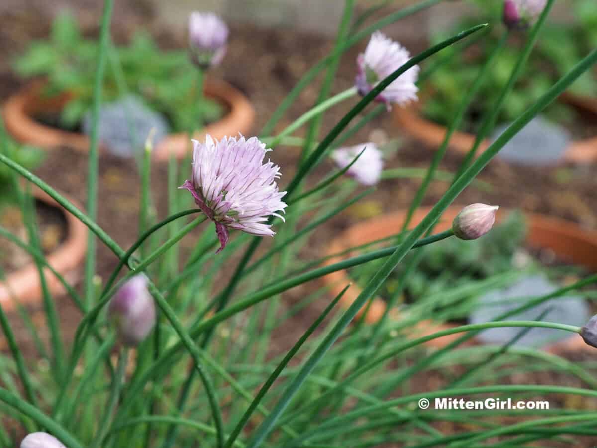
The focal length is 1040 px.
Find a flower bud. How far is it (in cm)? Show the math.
Pixel: (133, 310)
Edge pixels: (132, 346), (134, 277)
Span in the image = √((134 - 132)² + (346 - 277)²) = 69 px
Physical span ≈ 2.3 cm
Distance from the camera = focal length × physical span / span in the image = 1040 × 2.3 / 69 = 34.7 cm
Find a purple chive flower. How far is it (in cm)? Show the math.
Pixel: (235, 185)
Edge pixels: (207, 136), (263, 235)
Span in the image = √((263 - 207)² + (235 - 136)²) = 114 px
Physical span ≈ 3.6 cm
Distance from the camera = focal length × physical span / span in the image = 1040 × 3.6 / 114 = 32.8 cm
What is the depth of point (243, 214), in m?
0.335
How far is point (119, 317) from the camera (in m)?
0.339
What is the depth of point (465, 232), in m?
0.331
